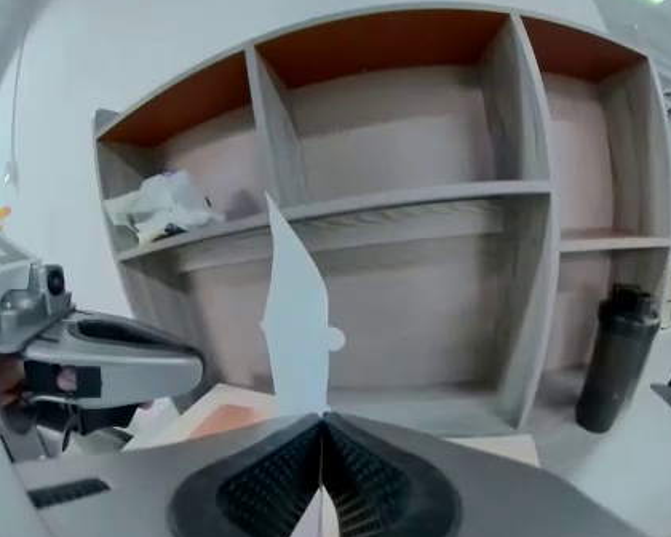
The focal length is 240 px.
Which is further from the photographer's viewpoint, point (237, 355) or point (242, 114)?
point (237, 355)

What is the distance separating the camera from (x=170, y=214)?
28.9 centimetres

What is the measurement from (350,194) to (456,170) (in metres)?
0.167

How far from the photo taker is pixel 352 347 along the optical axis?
429 mm

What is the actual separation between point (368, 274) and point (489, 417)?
0.311 metres

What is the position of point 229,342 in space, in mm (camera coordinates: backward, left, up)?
(-474, 228, -156)

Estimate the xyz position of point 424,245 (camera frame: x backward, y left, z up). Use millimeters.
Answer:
(-370, -139, 38)

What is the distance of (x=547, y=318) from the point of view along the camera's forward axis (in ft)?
0.794

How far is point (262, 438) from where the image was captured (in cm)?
7.6

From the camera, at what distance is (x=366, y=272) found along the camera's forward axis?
0.395 meters

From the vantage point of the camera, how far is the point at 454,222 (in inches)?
13.47

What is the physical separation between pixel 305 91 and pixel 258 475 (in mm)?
455

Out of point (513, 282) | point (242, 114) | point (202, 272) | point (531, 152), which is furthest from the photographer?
point (202, 272)

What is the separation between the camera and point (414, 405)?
0.374 m

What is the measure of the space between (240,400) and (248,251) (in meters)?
0.259

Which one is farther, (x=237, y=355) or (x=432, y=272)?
(x=237, y=355)

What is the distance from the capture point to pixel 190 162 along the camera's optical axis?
40.2 cm

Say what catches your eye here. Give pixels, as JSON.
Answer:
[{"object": "dark bottle", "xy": [615, 358]}]
